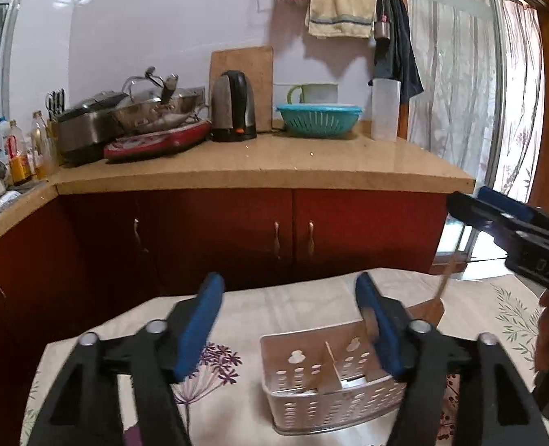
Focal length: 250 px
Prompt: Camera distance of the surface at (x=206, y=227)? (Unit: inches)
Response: About 22.0in from the camera.

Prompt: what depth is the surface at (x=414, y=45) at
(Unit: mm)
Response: About 900mm.

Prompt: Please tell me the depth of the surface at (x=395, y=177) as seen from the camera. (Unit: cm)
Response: Around 44.3cm.

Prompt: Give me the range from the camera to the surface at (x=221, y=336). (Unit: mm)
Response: Depth: 361mm.

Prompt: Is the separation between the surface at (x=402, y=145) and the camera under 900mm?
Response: Yes

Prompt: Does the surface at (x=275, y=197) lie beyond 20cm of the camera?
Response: Yes

